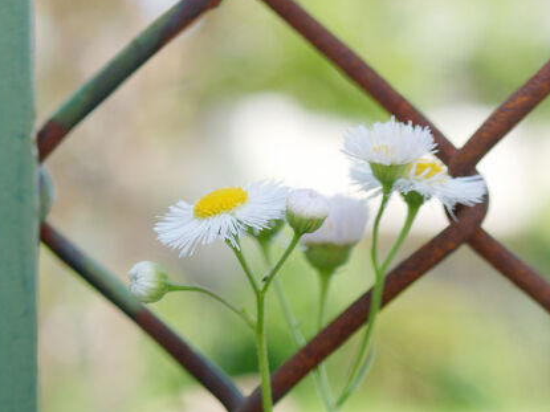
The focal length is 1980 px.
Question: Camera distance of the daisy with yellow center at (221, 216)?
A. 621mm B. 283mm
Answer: B

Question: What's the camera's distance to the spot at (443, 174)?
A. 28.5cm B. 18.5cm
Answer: A

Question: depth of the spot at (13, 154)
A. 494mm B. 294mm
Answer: B

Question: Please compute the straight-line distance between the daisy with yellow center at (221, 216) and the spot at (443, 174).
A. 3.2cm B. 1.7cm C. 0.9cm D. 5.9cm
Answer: A

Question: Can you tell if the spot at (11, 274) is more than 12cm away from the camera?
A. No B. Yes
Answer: B

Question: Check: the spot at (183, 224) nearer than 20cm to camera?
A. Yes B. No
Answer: B

